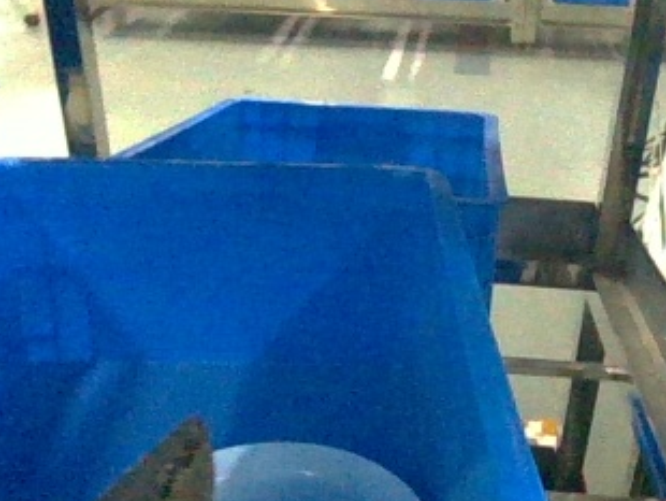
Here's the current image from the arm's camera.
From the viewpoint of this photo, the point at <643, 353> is 796 mm away.
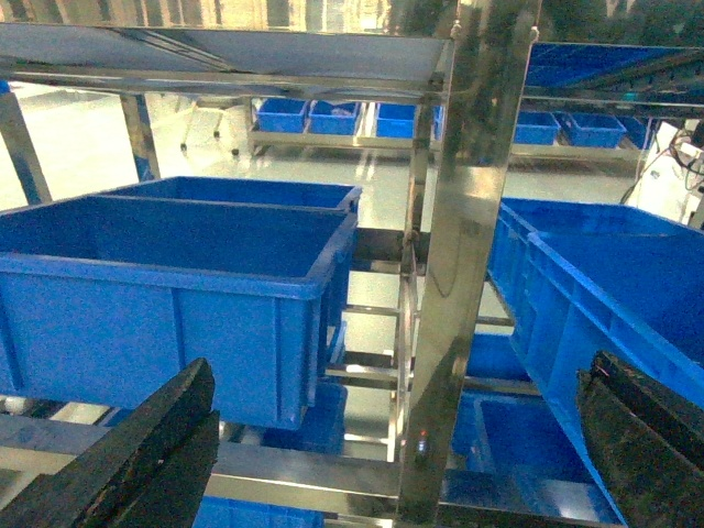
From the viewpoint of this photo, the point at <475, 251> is 277 mm away.
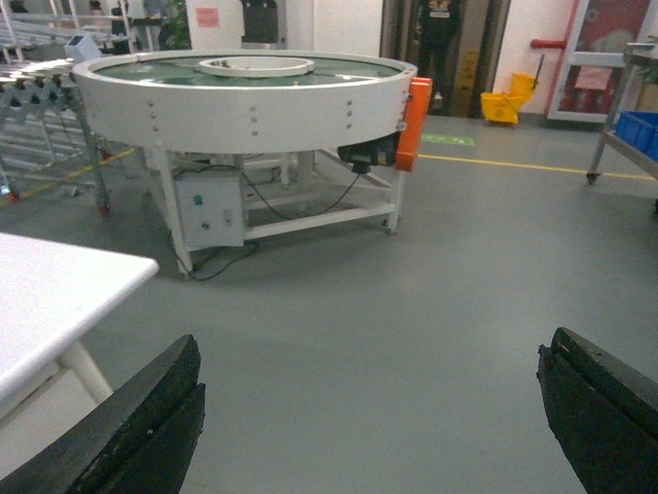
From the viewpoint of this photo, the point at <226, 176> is 1677 mm away.
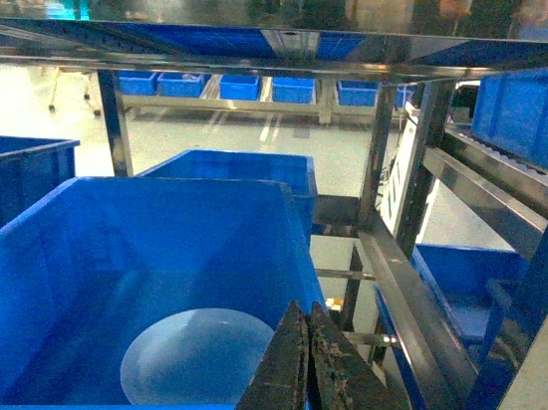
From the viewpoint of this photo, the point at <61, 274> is 526 mm away.
